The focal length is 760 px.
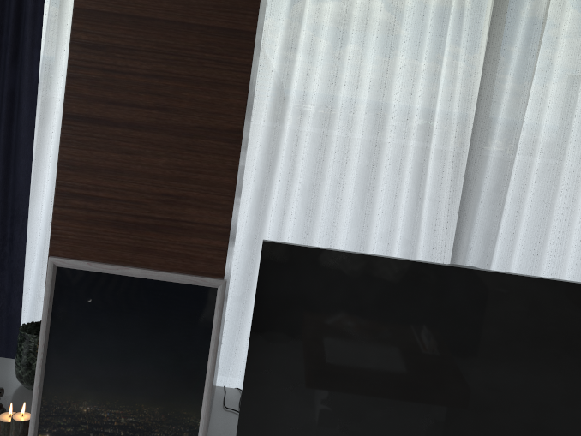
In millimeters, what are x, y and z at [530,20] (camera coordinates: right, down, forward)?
(1102, -902, 3429)

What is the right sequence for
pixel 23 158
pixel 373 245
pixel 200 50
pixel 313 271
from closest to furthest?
pixel 200 50 → pixel 313 271 → pixel 23 158 → pixel 373 245

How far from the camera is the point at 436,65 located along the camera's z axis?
11.4 ft

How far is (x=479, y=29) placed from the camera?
346cm

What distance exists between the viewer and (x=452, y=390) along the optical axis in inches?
94.3

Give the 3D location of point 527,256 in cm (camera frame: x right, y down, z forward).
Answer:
(113, 18, 369)

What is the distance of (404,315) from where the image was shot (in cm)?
234

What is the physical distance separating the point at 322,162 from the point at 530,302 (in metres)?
1.45

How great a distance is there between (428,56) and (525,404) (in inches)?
68.3

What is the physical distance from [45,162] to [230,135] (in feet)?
6.03

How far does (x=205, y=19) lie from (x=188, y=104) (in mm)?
236

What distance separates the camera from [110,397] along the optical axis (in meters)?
2.19

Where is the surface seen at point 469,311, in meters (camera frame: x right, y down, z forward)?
(0.54, 0.28, 2.34)

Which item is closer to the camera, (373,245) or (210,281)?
(210,281)

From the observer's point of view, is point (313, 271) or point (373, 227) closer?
point (313, 271)

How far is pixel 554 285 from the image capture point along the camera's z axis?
7.63ft

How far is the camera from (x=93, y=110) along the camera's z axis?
204 centimetres

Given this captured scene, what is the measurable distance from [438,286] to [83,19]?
1288mm

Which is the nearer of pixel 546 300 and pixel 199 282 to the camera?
pixel 199 282

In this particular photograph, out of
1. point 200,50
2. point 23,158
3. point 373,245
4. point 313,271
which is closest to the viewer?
point 200,50

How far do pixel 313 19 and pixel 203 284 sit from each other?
5.75ft

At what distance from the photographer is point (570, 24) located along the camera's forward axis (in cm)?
348

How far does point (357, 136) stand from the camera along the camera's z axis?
11.9ft
